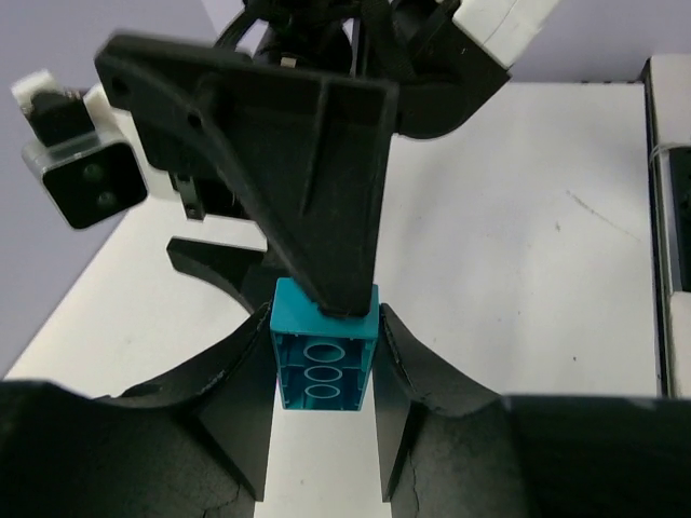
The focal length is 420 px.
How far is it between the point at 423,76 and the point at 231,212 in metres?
0.125

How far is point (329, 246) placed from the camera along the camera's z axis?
0.116 metres

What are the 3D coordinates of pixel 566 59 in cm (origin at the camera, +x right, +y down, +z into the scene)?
(33.3, -30.2, 62.5)

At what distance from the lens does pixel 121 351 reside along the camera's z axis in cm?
50.5

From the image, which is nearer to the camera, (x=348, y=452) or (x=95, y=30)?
(x=348, y=452)

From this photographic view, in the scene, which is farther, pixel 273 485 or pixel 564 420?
pixel 273 485

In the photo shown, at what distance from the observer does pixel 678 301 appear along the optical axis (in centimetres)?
39.8

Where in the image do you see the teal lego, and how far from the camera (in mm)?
(323,351), 133 mm

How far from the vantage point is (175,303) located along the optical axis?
0.530 m

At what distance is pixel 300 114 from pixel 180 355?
41.3 centimetres

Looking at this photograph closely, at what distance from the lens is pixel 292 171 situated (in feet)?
0.426

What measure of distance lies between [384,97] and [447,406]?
0.103 m

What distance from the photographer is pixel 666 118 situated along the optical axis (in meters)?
0.521

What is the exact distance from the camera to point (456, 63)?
0.220m

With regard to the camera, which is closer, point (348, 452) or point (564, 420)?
point (564, 420)

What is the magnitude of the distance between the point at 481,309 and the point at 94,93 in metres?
0.379

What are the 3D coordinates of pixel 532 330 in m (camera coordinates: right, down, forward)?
(0.187, 0.068, 0.416)

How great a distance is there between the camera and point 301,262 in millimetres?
113
